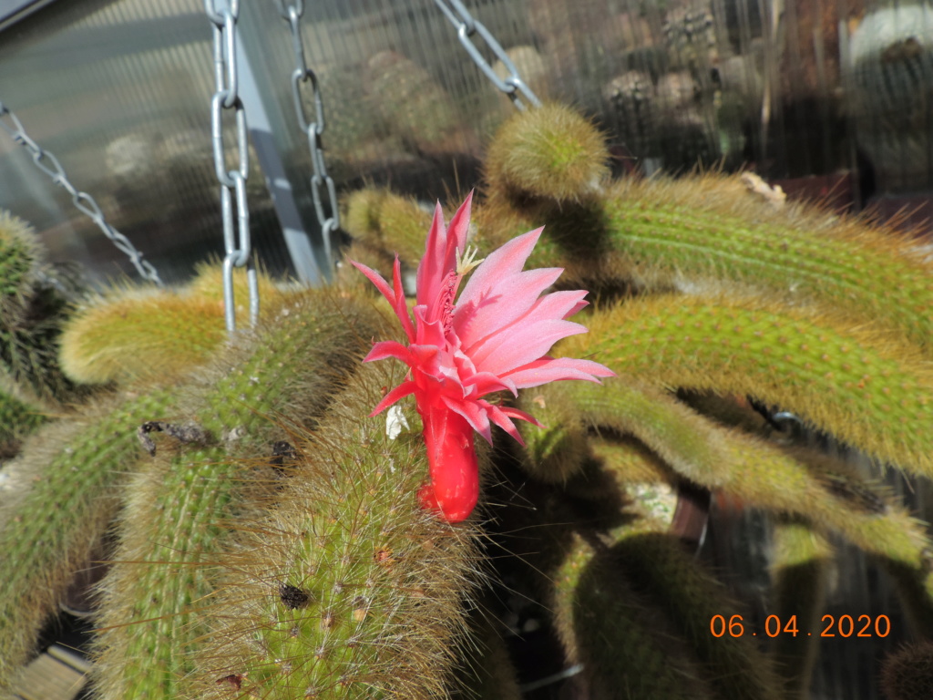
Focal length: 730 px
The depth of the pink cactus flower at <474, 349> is 14.1 centimetres.
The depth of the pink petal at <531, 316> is 13.7 centimetres.
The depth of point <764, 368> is 20.2 centimetres.
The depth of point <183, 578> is 16.5 centimetres.
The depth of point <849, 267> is 21.1 centimetres.
